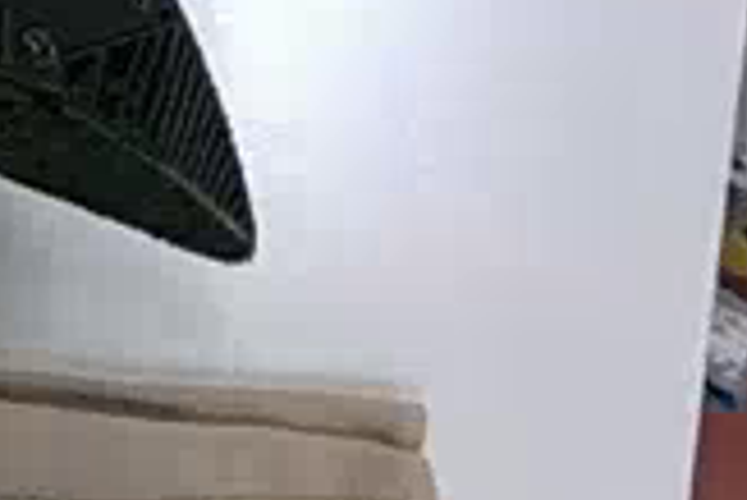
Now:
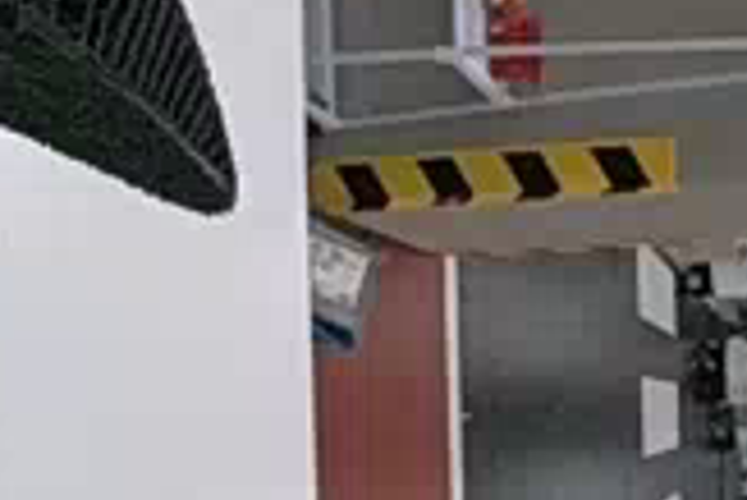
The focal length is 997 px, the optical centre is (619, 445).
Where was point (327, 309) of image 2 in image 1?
[717, 374]
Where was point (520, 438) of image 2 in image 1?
out of view
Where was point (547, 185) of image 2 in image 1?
out of view
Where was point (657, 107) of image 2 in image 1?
out of view
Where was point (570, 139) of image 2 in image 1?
out of view
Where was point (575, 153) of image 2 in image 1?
out of view
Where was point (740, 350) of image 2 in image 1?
out of view
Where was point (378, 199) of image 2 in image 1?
out of view
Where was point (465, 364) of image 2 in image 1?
out of view
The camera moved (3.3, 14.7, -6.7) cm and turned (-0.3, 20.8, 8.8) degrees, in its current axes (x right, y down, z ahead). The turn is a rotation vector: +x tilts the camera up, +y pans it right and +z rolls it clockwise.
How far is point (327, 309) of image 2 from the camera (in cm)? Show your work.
In image 1: (717, 374)
Lens distortion: small
With the camera's turn undone = (717, 374) rotated by (0.3, -20.8, -8.8) degrees = (337, 380)
Shift in y = 380 - 309 = 71 px
Pixels from centre = 380 - 445 = -65 px
Depth = (focal length × move down - pixels from centre × move ahead) / shift = (997 × 14.7 - (-65) × (-6.7)) / 71 = (14655.9 - 435.5) / 71 = 14220.4 / 71 = 200.3 cm
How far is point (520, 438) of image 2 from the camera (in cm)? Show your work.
In image 1: out of view, so can't triangulate
Estimated depth ≈ 387.0 cm
